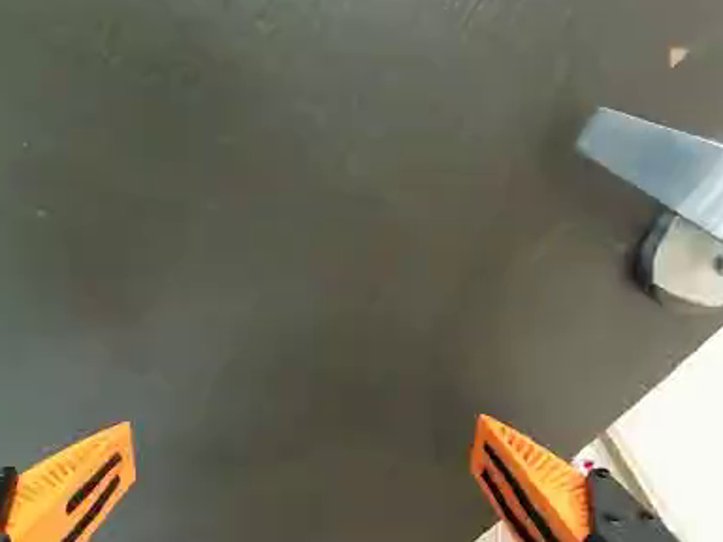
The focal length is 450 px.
Relative to the camera, point (509, 268) sits at a depth of 198 mm.
The estimated depth of point (590, 185) from the camera is 187 mm.
From the viewpoint of this photo, point (571, 247) is 202 mm away.
Point (449, 420) appears at a camera distance of 243 mm.
The nearer to the camera, of point (595, 155) and point (616, 398), is point (595, 155).
The camera is separated from point (654, 85) by 174 mm.
